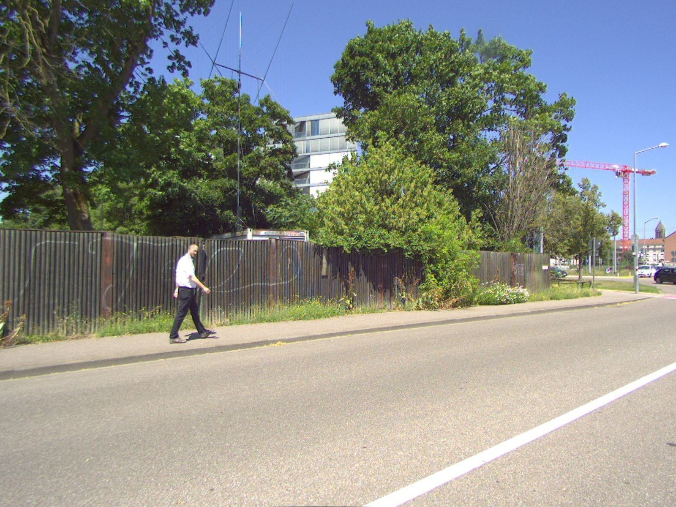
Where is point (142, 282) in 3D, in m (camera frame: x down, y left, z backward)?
(0.61, 4.28, -8.98)

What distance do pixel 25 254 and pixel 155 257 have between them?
2334mm

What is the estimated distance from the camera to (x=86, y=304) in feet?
27.3

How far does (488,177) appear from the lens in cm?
2124

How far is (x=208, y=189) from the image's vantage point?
26.6 metres

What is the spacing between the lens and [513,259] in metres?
18.8

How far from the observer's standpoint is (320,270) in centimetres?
1205

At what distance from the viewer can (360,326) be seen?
31.6 feet

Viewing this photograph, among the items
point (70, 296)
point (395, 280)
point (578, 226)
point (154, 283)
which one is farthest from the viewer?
point (578, 226)

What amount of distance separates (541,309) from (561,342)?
6.66m

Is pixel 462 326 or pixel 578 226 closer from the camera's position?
pixel 462 326

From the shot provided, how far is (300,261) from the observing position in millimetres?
11613

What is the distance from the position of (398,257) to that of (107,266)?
8.86 meters

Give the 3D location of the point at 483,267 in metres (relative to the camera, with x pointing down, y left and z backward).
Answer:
(0.55, -6.00, -17.37)

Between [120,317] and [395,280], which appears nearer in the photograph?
[120,317]

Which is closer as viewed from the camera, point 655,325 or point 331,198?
point 655,325

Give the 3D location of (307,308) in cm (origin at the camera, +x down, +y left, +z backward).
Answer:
(141, 81, -1110)

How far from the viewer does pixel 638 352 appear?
717 cm

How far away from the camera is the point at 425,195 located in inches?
648

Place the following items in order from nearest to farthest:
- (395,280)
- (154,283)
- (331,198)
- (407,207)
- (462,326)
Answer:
(154,283), (462,326), (395,280), (331,198), (407,207)

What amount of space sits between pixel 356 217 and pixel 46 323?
37.7 ft

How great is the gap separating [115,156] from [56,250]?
7277 millimetres

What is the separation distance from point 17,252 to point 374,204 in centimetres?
1180
